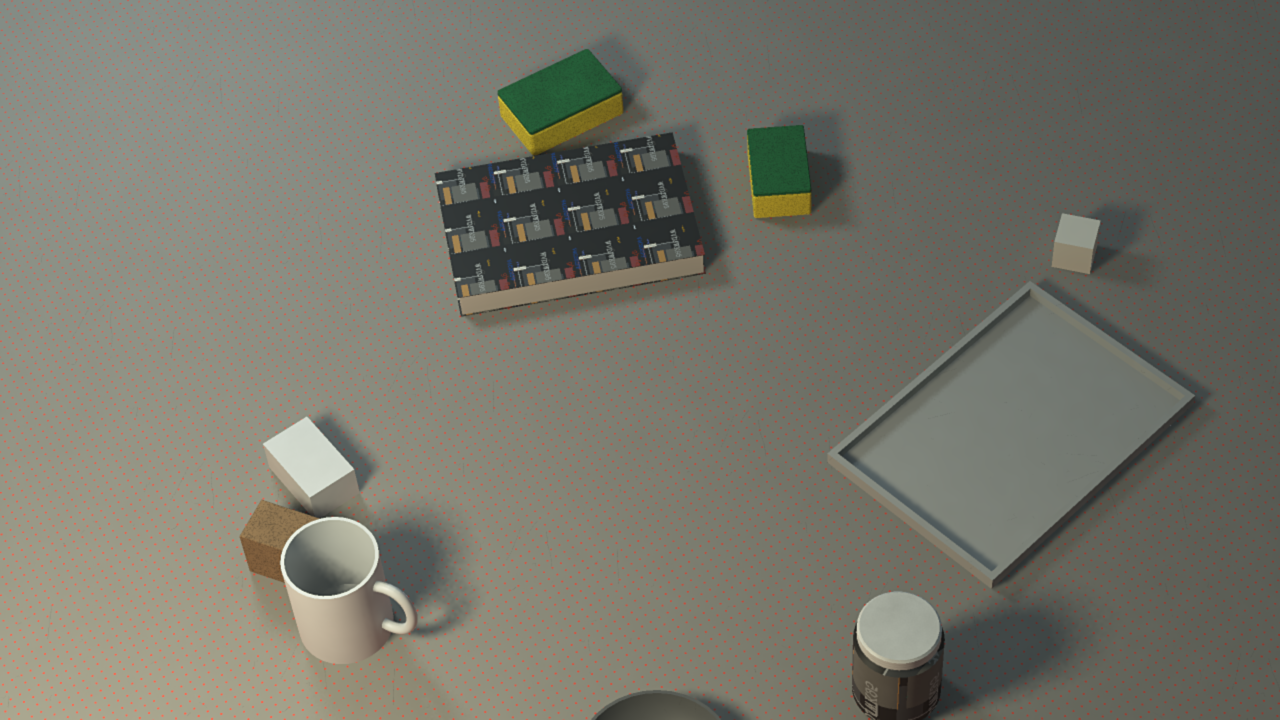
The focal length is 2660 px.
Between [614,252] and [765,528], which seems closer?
[765,528]

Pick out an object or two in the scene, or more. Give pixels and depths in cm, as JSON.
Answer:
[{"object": "jar", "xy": [897, 657], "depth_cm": 225.8}]

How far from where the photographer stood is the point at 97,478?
2.550 meters

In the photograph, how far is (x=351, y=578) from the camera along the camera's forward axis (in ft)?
8.034

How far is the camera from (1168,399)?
254.0 centimetres

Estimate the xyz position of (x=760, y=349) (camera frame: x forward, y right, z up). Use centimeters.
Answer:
(260.6, 11.8, 1.0)

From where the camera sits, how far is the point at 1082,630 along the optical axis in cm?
239.0

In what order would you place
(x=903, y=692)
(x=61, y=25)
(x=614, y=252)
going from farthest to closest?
(x=61, y=25), (x=614, y=252), (x=903, y=692)

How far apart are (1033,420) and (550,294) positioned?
49.5 cm

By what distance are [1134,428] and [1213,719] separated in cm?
31.8

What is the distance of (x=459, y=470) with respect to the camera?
2.534 m

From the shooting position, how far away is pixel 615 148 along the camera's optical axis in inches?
107.82

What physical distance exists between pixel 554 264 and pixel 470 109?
0.867 feet

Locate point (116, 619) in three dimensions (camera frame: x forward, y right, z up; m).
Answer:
(2.450, -0.483, -0.239)

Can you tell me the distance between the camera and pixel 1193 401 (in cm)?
253.3

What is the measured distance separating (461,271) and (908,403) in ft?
1.524

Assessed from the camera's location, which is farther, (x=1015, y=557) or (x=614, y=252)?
(x=614, y=252)

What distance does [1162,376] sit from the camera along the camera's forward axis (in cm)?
254.3
